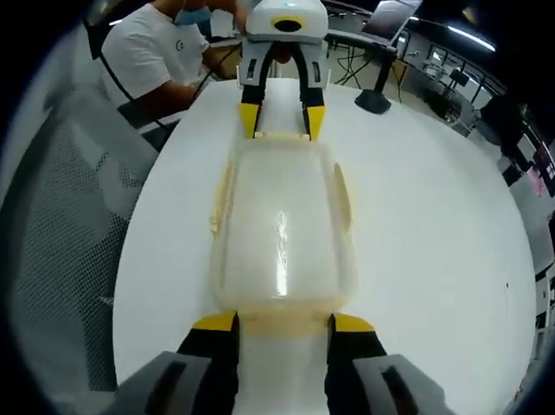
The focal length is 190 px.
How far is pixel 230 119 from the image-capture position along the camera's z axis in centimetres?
25.0

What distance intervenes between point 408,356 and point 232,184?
241 millimetres

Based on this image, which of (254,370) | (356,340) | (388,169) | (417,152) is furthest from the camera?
(417,152)

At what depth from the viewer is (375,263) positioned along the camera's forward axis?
0.473 ft

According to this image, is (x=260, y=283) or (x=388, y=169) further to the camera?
(x=388, y=169)

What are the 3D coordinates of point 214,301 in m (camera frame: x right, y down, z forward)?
(-0.048, 0.070, 0.123)

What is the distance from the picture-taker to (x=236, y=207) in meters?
0.168

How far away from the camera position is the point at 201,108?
10.75 inches

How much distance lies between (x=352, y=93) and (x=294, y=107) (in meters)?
0.194

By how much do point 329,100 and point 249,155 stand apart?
22.2 centimetres

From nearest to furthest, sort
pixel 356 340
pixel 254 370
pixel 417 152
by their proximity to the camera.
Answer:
pixel 356 340 < pixel 254 370 < pixel 417 152

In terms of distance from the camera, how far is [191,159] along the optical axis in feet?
0.661

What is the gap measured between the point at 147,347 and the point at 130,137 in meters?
0.237

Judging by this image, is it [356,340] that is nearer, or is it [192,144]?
[356,340]

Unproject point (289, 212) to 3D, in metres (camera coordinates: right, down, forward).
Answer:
(0.011, 0.004, 0.167)

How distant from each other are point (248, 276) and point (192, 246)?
0.182ft

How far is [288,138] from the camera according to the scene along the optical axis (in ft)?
0.703

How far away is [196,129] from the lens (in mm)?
237

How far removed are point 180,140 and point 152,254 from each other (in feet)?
0.527

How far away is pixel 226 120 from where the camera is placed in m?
0.249

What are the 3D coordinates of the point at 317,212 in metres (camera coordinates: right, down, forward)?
(0.037, 0.004, 0.169)

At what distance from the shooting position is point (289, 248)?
149 millimetres

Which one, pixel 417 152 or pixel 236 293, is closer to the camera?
pixel 236 293
